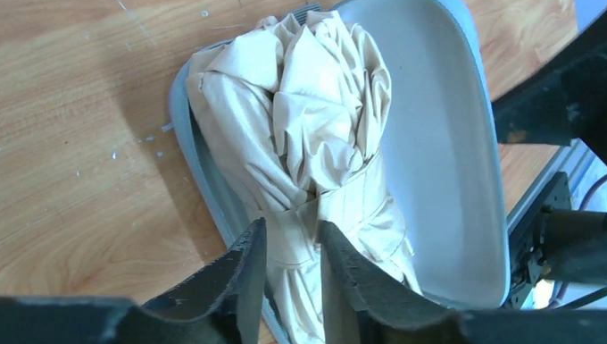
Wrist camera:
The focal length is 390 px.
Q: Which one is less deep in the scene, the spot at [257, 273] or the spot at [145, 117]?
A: The spot at [257, 273].
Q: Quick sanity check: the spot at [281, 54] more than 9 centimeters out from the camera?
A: Yes.
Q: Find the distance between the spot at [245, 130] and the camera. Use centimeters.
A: About 13.0 centimeters.
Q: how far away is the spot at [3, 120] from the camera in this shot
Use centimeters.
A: About 12.8 centimeters.
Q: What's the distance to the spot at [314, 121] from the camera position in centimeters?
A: About 13.8 centimeters.
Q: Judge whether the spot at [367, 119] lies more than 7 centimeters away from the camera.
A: Yes.
